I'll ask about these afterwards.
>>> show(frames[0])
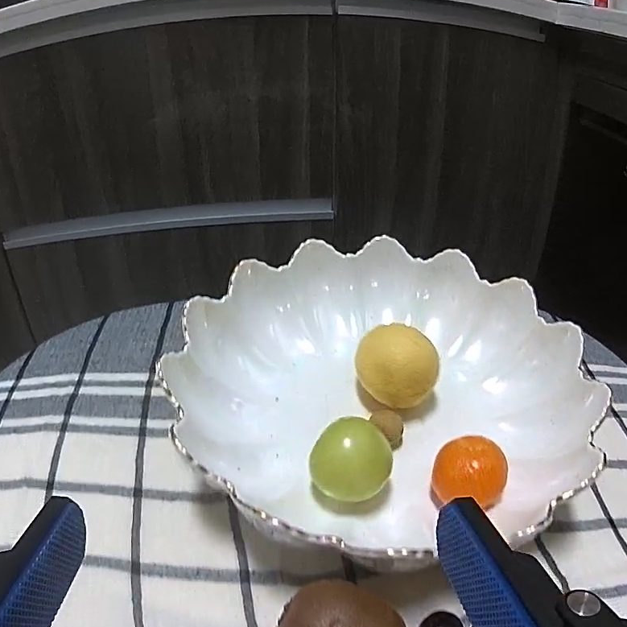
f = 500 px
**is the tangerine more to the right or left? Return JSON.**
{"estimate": "right"}

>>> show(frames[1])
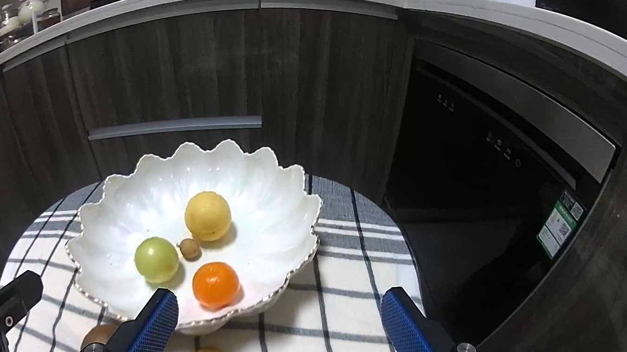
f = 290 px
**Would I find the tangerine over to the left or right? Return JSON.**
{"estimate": "left"}

